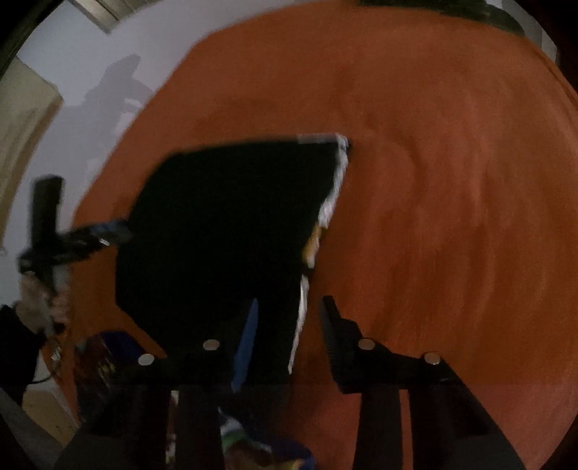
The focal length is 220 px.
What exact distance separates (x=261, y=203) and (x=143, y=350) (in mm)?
206

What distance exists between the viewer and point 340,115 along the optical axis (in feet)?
0.62

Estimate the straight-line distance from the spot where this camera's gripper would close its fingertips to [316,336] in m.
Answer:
0.04

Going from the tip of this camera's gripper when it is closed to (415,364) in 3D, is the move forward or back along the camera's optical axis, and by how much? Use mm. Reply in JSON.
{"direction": "back", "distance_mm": 62}

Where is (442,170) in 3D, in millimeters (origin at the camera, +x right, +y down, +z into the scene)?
(118, -56, 134)

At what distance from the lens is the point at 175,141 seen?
309 mm

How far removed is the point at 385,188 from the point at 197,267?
0.17 meters

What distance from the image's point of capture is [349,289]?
146 millimetres

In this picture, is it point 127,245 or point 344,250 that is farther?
point 127,245

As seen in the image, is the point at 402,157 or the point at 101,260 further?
the point at 101,260

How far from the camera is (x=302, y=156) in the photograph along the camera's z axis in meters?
0.18

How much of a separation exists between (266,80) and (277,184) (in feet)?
0.72

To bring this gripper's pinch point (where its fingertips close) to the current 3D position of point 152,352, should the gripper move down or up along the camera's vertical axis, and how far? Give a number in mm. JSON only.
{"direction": "down", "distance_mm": 80}

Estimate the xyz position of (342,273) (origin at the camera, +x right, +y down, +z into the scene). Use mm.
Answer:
(37, 20, 150)

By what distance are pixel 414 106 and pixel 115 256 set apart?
43.8 centimetres

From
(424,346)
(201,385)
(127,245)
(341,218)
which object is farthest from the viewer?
(127,245)

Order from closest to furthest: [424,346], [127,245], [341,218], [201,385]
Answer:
[201,385]
[424,346]
[341,218]
[127,245]

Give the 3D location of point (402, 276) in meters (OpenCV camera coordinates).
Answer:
(0.077, 0.022, 0.135)

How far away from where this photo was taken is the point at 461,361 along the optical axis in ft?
0.31

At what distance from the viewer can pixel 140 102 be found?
23.30 inches

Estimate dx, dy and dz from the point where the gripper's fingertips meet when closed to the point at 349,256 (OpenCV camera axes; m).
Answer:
(0.042, -0.027, 0.022)

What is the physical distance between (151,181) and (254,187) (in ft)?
0.59

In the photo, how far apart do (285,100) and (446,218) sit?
21.7cm

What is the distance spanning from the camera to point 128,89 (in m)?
0.53

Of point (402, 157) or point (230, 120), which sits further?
point (230, 120)

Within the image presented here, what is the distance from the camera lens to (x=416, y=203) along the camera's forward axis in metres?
0.14

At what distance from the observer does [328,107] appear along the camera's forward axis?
0.20m
